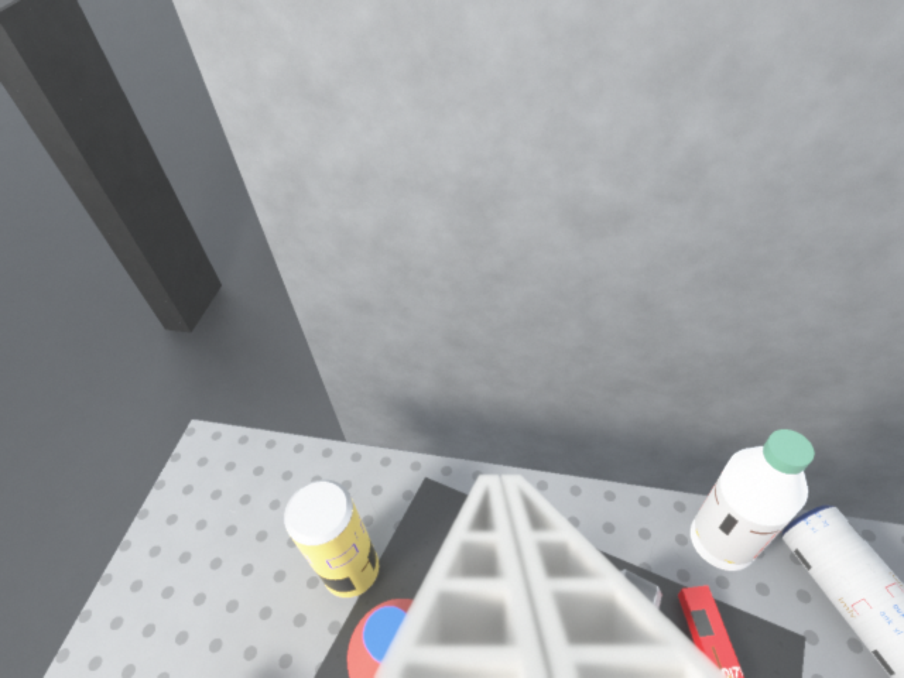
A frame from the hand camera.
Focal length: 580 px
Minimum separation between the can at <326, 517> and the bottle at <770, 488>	29.5 cm
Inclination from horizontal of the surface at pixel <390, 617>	0°
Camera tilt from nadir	41°
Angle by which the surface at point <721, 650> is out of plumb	90°
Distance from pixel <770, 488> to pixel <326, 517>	33.2 cm
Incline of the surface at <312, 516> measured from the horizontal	0°
